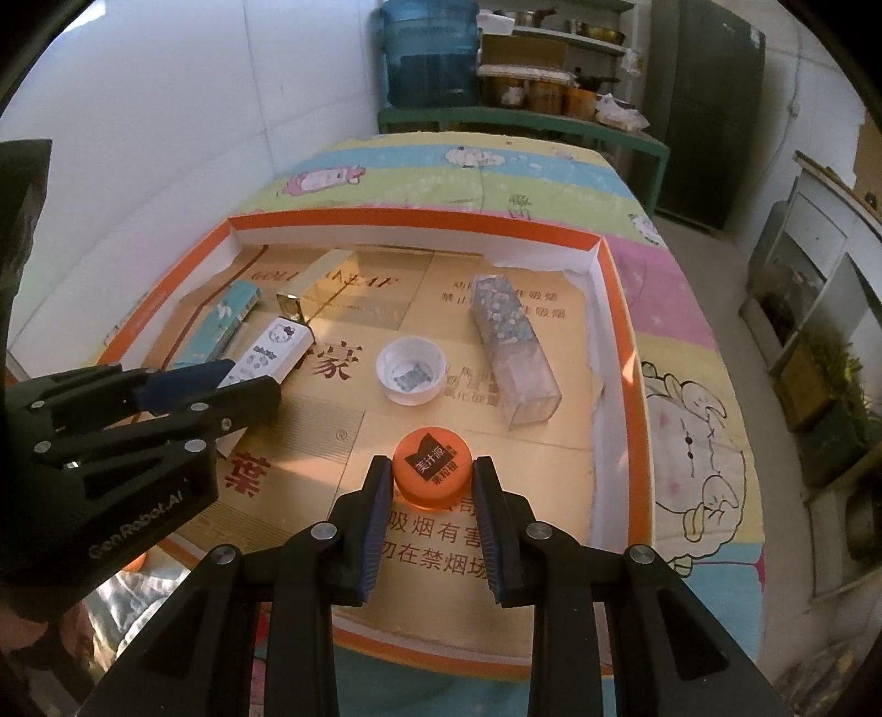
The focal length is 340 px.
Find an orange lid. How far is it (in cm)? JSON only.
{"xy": [430, 461], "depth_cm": 11.8}
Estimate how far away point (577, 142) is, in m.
1.284
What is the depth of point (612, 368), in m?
0.146
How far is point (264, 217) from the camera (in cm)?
22.9
